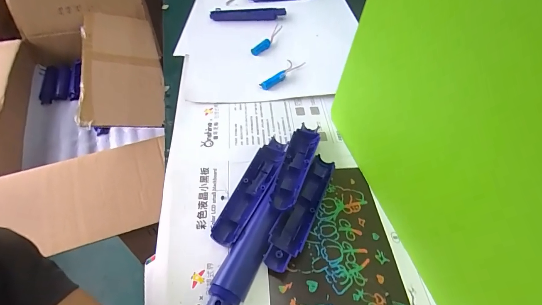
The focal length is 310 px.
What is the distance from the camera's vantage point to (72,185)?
550 mm

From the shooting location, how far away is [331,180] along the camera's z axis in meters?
0.419

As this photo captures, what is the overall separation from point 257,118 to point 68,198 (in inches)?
14.25

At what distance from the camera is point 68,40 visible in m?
0.809

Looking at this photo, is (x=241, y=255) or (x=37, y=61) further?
(x=37, y=61)

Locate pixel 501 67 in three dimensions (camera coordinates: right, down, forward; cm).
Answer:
(31.3, -11.7, 43.2)

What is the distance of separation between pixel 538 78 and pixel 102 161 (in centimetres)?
70.3

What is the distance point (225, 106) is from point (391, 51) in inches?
10.06

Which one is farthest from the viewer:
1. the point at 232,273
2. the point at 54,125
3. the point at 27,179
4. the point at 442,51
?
the point at 54,125

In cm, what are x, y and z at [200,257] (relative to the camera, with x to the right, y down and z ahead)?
(-7.9, 11.8, 35.1)

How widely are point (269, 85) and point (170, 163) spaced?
222mm

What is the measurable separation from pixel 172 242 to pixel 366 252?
0.224 metres

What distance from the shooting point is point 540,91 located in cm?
44.3

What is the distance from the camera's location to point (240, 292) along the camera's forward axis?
322mm

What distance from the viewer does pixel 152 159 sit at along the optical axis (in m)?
0.589

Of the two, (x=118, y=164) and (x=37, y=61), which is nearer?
(x=118, y=164)

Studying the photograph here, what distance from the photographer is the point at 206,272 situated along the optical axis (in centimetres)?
34.2

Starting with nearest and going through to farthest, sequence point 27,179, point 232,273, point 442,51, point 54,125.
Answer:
point 232,273 → point 442,51 → point 27,179 → point 54,125

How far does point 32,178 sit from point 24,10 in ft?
1.591

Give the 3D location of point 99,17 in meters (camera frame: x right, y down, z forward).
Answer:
(-0.455, -0.359, 0.821)

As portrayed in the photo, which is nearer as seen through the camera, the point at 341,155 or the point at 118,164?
the point at 341,155

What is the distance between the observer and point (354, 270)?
35.0 centimetres

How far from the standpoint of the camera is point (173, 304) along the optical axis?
320 millimetres
